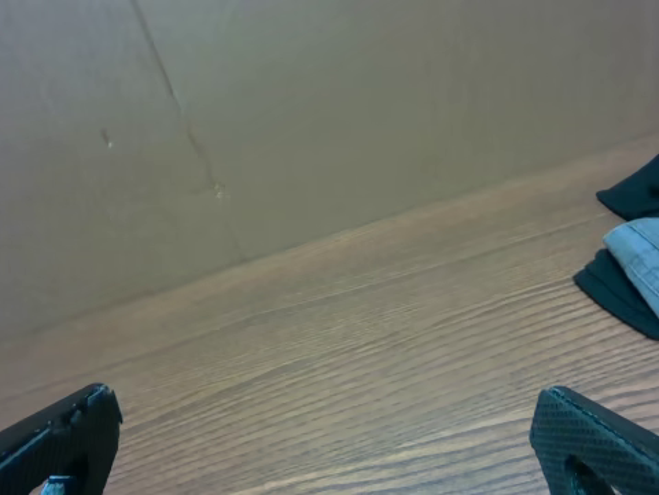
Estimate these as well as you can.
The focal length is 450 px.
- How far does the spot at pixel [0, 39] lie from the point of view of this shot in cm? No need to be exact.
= 51
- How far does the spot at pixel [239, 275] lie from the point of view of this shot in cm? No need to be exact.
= 62
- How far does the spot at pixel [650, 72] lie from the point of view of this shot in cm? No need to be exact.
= 59
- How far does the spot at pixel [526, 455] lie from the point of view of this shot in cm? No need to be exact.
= 27
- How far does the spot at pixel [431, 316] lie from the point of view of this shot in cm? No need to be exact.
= 41
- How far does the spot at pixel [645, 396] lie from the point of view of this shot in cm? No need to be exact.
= 28
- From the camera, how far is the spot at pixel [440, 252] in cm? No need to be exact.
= 51
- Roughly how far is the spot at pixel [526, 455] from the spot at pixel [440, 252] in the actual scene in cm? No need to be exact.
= 27
